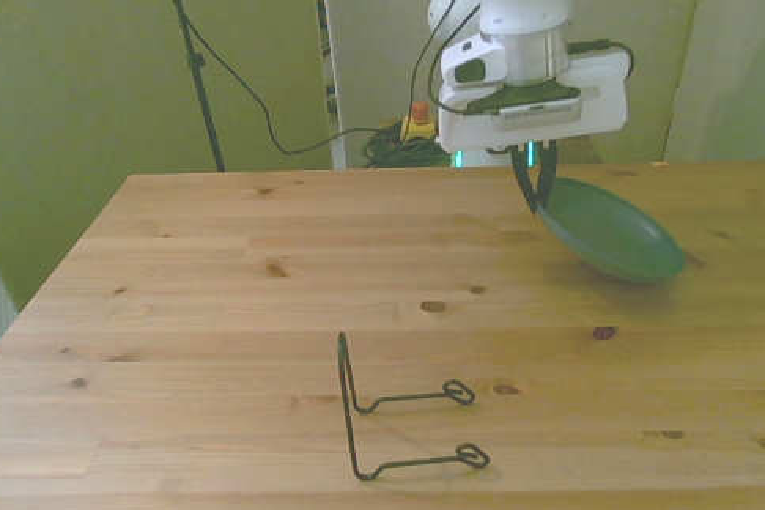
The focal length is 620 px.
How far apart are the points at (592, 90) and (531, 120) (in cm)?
6.8
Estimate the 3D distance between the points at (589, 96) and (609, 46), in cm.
5.3
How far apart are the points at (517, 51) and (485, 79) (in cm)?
4.2
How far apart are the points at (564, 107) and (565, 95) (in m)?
0.013
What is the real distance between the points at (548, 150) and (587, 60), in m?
0.103
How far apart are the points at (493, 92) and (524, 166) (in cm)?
10.4
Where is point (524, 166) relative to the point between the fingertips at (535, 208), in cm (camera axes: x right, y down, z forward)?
-2.1, -4.7, -4.2
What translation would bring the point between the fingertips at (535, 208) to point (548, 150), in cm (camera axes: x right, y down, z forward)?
0.3, -6.3, -5.3
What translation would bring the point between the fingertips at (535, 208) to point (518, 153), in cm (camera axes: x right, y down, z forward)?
-3.0, -6.0, -5.0
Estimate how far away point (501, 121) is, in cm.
65.5
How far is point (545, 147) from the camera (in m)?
0.677
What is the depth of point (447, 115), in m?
0.648
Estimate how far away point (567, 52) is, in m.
0.612
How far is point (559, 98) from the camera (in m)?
0.642
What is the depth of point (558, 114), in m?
0.649
